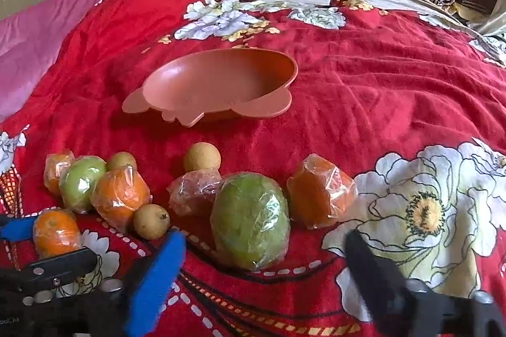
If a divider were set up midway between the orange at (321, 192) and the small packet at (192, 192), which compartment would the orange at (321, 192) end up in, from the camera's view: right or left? Right
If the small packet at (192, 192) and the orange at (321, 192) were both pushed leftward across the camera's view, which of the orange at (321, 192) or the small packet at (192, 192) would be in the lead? The small packet
